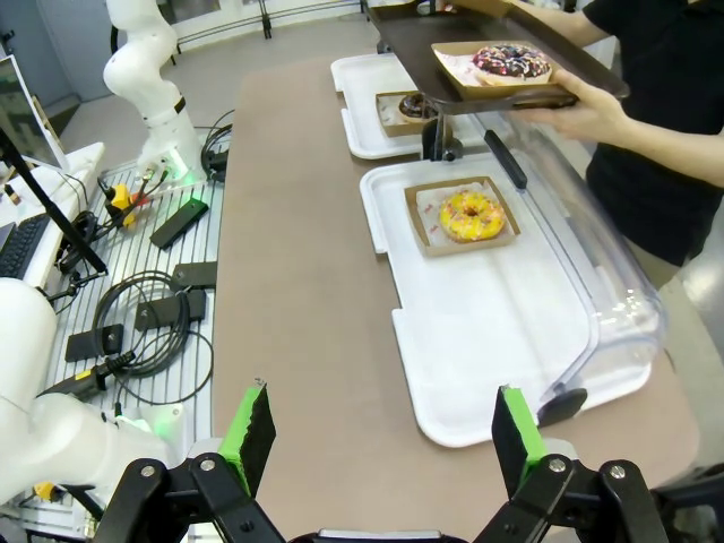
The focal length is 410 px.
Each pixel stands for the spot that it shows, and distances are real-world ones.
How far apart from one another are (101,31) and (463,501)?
4.41m

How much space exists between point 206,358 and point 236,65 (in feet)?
11.23

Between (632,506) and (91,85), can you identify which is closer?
(632,506)

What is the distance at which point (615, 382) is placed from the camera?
1.391ft

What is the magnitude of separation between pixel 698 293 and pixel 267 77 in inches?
76.48

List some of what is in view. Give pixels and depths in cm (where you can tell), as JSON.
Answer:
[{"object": "yellow donut", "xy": [472, 214], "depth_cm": 58.8}, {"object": "purple sprinkled donut", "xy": [511, 59]}]

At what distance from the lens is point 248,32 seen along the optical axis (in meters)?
3.82

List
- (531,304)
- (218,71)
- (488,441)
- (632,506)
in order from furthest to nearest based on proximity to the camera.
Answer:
(218,71) > (531,304) > (488,441) > (632,506)

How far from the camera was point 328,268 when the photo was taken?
23.15 inches

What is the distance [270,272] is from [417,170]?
0.29 metres

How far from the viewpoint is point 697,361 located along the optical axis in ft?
4.10

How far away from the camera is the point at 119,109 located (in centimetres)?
307.6

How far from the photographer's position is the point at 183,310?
72.8cm

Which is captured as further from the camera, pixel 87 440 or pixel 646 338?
pixel 87 440

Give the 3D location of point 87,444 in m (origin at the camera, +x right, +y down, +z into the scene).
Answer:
(-0.328, 0.193, 0.384)

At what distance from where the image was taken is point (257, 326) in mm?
542

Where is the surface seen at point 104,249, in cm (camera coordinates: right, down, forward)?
(-64.5, -8.1, 88.2)

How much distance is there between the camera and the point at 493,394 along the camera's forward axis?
0.45 m
